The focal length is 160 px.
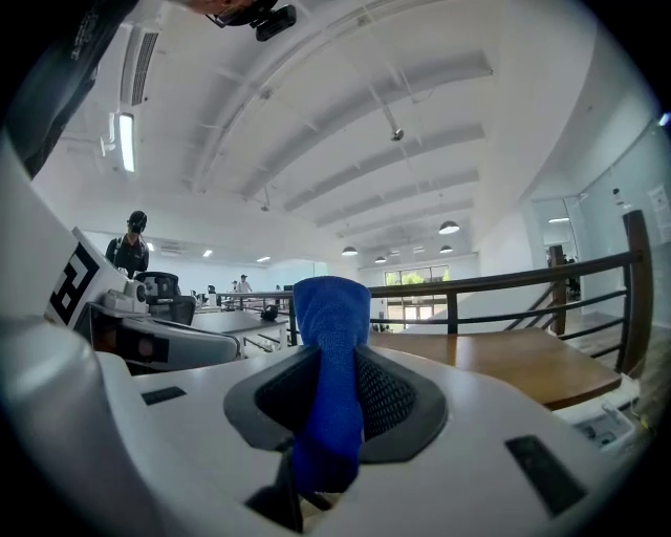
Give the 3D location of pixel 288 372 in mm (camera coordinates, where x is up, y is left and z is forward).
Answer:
(-53, 24, 69)

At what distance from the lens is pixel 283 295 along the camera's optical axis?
62.16 inches

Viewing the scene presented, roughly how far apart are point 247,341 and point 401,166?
14.821 ft

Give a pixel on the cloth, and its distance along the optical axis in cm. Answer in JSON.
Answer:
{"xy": [331, 357], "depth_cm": 9.7}

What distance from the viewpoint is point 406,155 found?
2.640 meters

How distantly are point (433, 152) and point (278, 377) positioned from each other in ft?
13.098

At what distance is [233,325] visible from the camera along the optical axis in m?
1.106

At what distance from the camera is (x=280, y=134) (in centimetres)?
216.5

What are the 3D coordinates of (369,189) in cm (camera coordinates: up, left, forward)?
(207.4, -87.9, 392.5)

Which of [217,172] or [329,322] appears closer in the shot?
[329,322]

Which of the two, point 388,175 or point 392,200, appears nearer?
point 388,175

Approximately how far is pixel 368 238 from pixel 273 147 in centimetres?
426.2

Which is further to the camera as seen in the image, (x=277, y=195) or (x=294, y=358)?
(x=277, y=195)

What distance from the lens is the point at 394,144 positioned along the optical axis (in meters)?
2.575

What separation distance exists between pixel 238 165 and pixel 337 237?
153.73 inches

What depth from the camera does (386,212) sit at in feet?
15.834

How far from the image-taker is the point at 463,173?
298.5 cm

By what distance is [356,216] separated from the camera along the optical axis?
5029 millimetres
